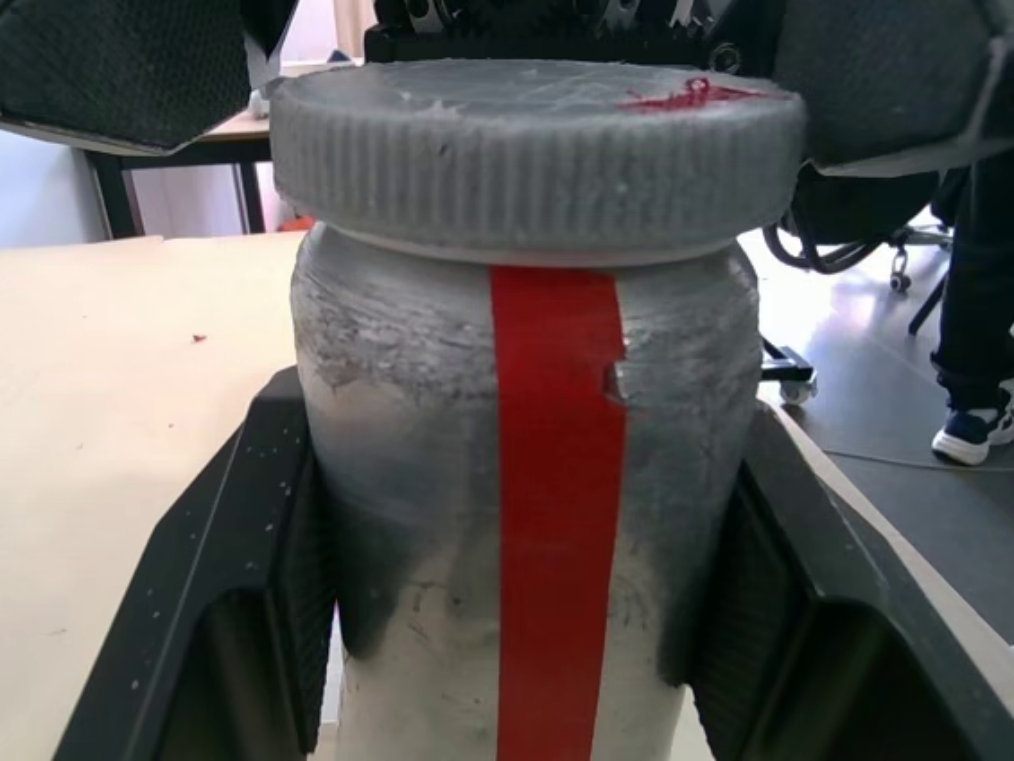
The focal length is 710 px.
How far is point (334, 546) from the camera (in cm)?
7.3
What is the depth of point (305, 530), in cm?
6.7
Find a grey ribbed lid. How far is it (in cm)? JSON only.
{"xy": [399, 164], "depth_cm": 5.4}
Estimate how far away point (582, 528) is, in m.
0.060
